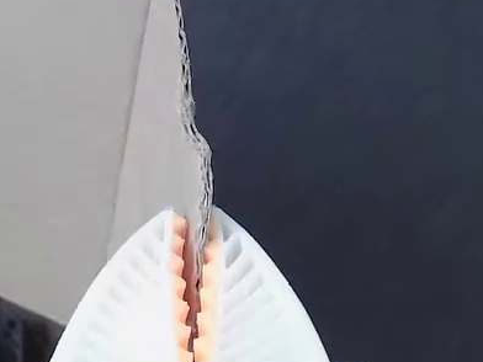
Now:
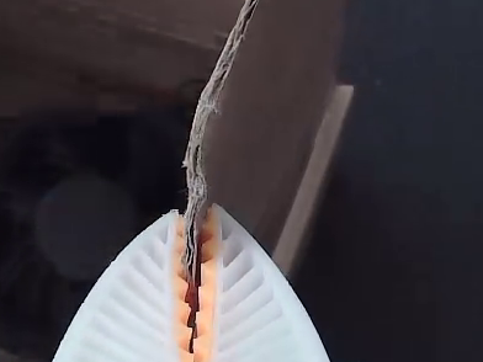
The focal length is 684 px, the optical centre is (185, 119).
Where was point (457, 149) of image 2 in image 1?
hidden
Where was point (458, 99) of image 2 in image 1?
hidden
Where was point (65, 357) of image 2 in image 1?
on the gripper
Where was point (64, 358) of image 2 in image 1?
on the gripper
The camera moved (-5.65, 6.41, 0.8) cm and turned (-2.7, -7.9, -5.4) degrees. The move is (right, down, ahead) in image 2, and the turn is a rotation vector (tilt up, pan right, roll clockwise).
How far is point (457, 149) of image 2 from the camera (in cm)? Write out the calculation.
Match in image 1: hidden, so can't triangulate
Estimated depth ≈ 27.5 cm
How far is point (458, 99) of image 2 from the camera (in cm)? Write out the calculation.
Match in image 1: hidden, so can't triangulate
Estimated depth ≈ 28.3 cm
